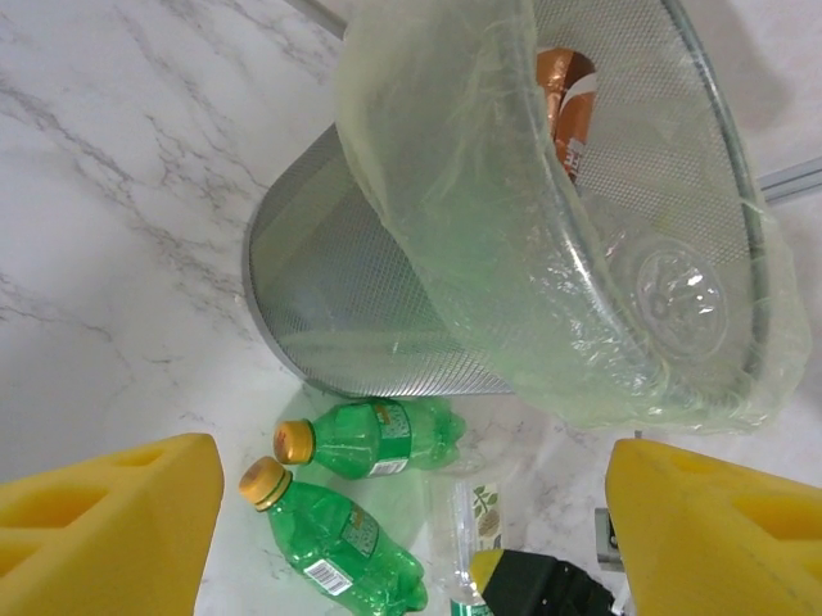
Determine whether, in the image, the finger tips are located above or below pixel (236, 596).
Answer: above
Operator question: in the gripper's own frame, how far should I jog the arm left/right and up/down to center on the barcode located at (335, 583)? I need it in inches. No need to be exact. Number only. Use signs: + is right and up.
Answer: -2, -10
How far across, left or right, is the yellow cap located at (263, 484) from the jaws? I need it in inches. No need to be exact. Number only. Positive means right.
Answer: -4
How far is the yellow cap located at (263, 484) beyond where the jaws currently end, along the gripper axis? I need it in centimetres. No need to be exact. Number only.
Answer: 15
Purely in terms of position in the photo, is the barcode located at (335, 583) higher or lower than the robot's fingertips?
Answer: lower
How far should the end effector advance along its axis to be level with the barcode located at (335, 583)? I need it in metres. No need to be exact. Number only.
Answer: 0.13
